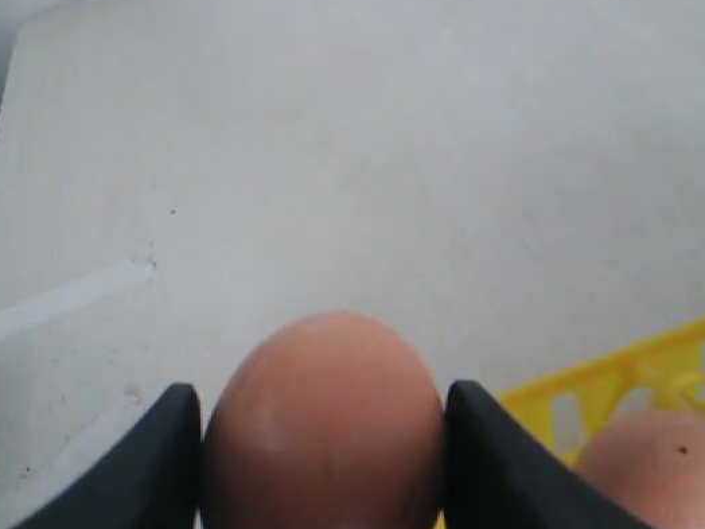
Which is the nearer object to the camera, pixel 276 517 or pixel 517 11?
pixel 276 517

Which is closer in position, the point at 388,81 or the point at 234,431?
the point at 234,431

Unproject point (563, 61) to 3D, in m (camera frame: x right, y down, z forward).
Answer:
(0.112, -0.109, 0.360)

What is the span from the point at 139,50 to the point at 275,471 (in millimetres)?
471

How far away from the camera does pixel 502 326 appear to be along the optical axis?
25.3 centimetres

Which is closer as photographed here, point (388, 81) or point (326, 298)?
point (326, 298)

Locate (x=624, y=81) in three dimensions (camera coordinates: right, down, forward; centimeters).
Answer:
(13.5, -9.1, 33.6)

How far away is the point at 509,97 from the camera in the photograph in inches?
13.74

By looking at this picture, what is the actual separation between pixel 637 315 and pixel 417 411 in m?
0.169

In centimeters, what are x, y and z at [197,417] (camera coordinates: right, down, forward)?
(-2.6, 2.5, 10.9)

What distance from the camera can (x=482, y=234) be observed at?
0.943 feet

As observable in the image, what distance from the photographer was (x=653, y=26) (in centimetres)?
36.2

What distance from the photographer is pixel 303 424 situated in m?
0.096

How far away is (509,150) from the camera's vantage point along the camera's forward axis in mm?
321

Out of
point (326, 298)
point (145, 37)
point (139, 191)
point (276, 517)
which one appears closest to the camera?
point (276, 517)

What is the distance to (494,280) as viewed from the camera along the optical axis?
0.269 m

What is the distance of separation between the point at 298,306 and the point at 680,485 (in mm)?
178

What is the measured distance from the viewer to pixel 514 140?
325 mm

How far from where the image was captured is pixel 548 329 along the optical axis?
0.248 metres

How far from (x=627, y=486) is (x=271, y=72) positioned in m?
0.354

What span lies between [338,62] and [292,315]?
0.201 m

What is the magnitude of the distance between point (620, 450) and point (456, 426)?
0.049 m

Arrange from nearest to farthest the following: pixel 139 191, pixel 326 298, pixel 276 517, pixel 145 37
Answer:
pixel 276 517, pixel 326 298, pixel 139 191, pixel 145 37
